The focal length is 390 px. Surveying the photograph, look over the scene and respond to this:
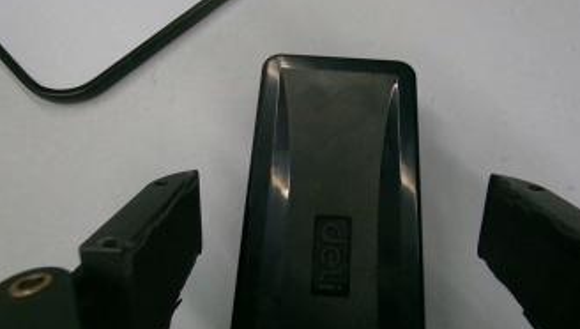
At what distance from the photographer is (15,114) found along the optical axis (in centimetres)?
14.8

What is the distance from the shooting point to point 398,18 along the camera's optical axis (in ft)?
0.519

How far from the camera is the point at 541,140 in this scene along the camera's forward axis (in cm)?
14.1

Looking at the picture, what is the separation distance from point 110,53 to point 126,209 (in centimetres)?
10.0

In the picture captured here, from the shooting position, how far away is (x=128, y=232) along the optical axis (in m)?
0.067

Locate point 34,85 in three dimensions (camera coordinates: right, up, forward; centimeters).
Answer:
(-9.7, 3.0, 14.8)

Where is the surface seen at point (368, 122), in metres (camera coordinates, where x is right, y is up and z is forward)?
(0.024, 0.012, 0.115)

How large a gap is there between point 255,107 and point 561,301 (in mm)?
111

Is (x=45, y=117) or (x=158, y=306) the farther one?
(x=45, y=117)

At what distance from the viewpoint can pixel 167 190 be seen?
8.3 cm

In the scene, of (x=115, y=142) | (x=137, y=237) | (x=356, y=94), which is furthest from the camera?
(x=115, y=142)

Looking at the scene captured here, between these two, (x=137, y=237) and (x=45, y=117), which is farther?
(x=45, y=117)

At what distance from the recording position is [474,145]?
140 millimetres

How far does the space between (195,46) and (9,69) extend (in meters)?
0.072

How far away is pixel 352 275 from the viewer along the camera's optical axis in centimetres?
10.0

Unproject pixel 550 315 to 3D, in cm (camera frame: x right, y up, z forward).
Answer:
(4.9, -2.9, 7.1)

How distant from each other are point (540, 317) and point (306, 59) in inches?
3.61

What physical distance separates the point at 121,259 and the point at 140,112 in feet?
0.316

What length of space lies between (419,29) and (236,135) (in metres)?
0.087

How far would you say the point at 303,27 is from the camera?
158 mm

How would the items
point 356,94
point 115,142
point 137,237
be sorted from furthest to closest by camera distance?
point 115,142 > point 356,94 > point 137,237

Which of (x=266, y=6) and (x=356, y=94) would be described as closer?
(x=356, y=94)

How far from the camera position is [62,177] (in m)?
0.139
